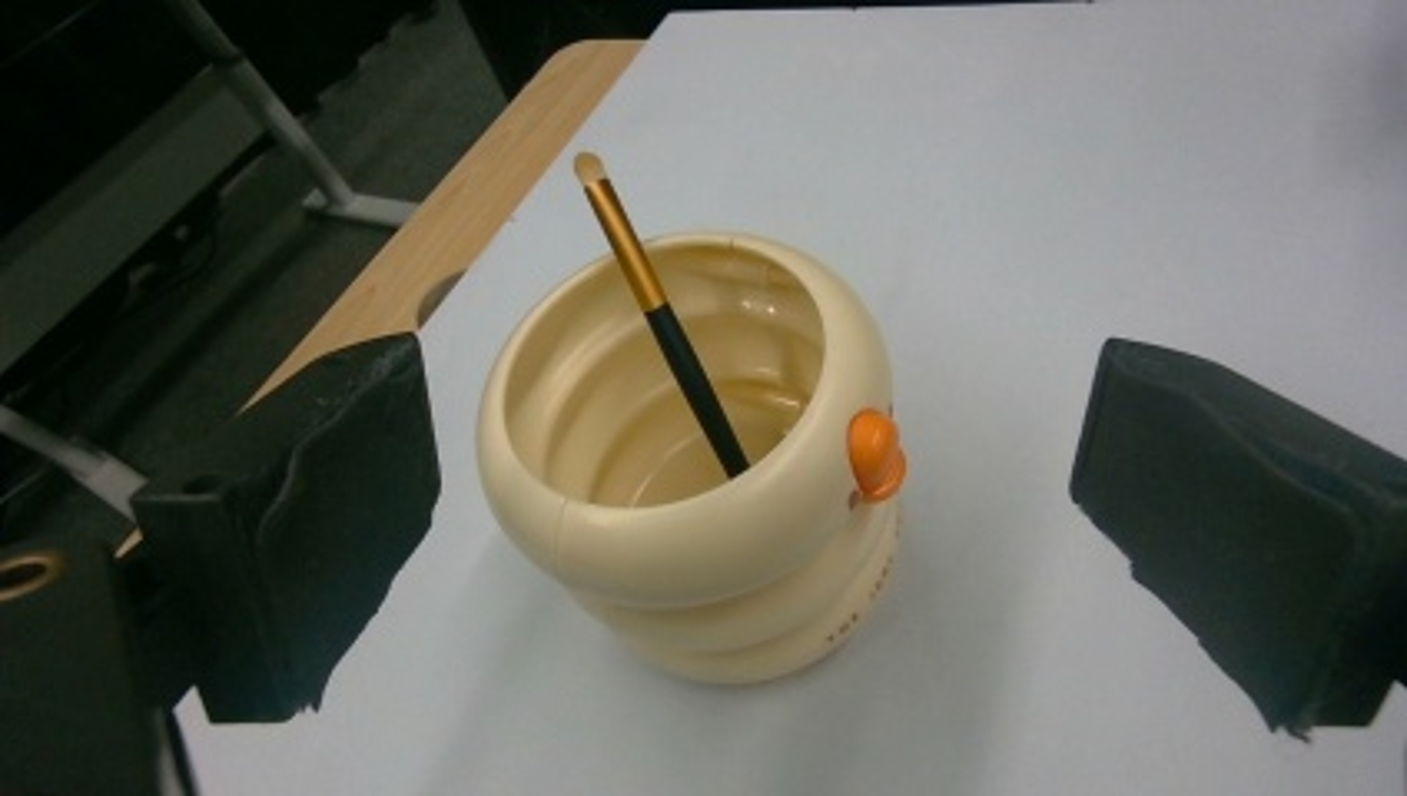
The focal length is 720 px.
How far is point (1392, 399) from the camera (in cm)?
21.9
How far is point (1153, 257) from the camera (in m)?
0.271
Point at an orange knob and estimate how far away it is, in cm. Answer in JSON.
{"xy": [874, 456], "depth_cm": 15.0}
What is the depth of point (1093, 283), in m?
0.271
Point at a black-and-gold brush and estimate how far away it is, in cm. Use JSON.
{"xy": [665, 313], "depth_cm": 19.0}
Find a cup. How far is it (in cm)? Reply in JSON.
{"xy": [698, 512], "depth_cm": 14.5}
